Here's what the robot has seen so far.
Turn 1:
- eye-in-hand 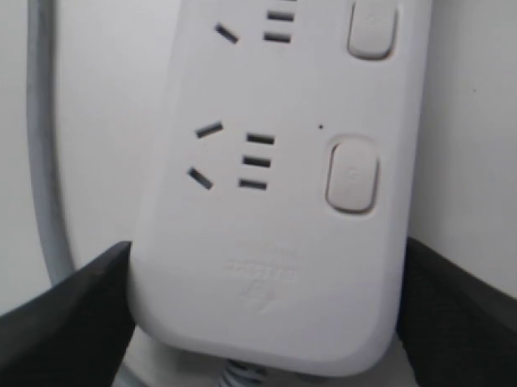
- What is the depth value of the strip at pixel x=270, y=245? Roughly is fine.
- 102 mm.
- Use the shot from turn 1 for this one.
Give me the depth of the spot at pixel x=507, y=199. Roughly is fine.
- 135 mm.
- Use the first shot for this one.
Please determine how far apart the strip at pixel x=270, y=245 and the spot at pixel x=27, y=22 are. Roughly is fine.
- 131 mm.
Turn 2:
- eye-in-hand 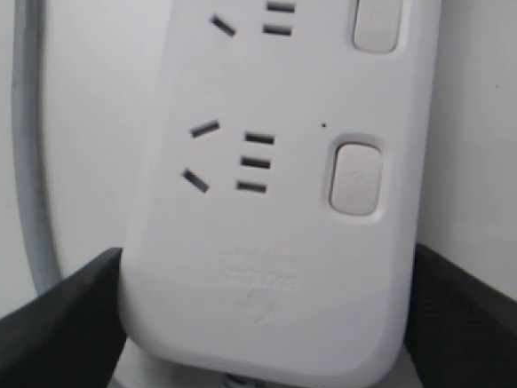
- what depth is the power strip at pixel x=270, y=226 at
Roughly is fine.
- 103 mm.
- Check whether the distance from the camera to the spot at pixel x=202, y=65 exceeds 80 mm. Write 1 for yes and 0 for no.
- 1
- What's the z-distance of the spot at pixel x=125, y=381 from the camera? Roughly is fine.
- 138 mm.
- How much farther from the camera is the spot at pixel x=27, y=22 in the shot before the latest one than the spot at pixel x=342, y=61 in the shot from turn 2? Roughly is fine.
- 47 mm.
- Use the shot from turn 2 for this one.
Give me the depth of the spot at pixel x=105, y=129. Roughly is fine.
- 148 mm.
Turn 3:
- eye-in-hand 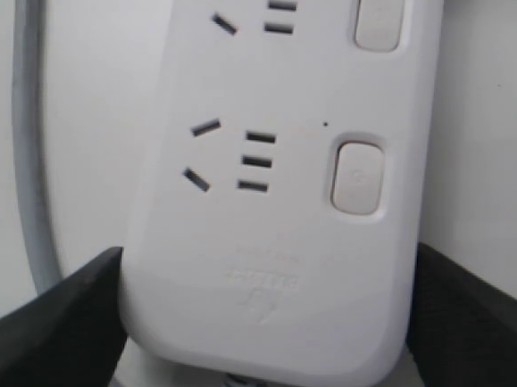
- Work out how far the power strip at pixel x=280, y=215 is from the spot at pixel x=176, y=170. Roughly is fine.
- 27 mm.
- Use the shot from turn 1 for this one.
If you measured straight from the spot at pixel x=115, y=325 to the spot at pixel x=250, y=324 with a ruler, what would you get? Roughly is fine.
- 33 mm.
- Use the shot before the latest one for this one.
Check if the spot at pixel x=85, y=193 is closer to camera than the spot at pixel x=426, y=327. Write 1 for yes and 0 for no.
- 0
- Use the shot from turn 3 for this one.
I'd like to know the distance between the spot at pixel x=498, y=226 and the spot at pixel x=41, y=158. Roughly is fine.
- 148 mm.
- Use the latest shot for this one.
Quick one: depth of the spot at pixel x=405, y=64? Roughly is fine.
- 107 mm.
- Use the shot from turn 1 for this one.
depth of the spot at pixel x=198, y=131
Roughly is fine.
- 108 mm.
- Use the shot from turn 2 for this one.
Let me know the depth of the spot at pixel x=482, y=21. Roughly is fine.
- 141 mm.
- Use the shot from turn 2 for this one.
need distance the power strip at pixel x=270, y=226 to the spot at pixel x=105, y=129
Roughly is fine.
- 76 mm.
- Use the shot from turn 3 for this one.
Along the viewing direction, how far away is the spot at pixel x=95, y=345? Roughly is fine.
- 95 mm.
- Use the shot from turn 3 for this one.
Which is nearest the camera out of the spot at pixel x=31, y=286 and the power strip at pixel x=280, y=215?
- The power strip at pixel x=280, y=215.
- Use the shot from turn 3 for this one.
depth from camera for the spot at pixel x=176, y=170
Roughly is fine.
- 106 mm.
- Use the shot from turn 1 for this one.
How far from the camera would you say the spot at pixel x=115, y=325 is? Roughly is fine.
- 101 mm.
